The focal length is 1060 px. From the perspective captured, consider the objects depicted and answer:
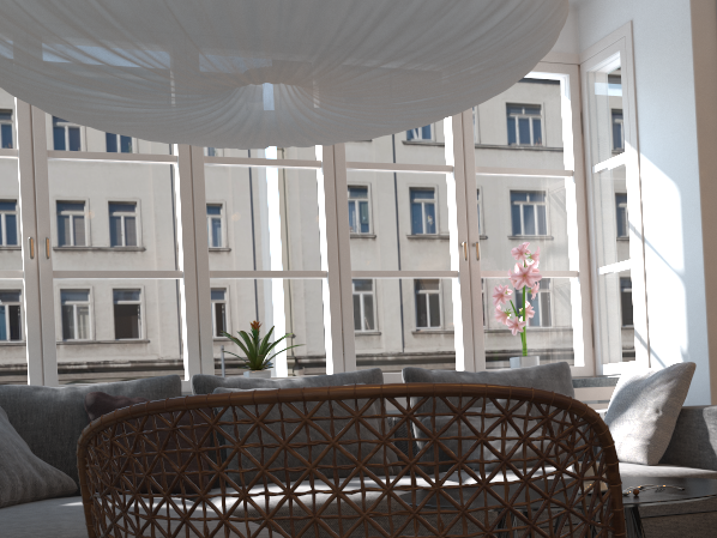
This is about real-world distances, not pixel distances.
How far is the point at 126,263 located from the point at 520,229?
21534 mm

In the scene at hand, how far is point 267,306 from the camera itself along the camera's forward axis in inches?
2294

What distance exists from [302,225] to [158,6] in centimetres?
5435

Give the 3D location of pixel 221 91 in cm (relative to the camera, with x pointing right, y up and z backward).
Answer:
(-32, 41, -258)

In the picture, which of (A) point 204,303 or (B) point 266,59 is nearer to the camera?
(B) point 266,59

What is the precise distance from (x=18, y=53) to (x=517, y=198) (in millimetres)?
53466

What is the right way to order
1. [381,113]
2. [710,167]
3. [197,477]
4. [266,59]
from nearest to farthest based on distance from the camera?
[266,59]
[381,113]
[197,477]
[710,167]

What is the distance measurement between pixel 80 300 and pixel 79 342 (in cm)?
230

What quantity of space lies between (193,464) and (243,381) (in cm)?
53

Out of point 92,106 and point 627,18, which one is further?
point 627,18

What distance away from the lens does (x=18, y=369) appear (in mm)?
58276

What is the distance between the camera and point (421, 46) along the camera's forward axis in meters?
2.35

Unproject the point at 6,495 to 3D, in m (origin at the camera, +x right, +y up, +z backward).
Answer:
(-1.15, -0.74, -3.44)

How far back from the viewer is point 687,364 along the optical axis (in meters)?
4.16

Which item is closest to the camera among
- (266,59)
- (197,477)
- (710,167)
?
(266,59)

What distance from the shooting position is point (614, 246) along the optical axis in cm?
3126

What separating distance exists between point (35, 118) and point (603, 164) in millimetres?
2761

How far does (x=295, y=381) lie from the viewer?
174 inches

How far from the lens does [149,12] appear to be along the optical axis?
2.17 metres

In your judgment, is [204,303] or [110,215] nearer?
[204,303]

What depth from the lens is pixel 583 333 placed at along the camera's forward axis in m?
5.53

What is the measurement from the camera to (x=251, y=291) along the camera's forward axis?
192 ft

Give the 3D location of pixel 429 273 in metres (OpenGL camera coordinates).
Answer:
(0.36, -0.03, -5.31)
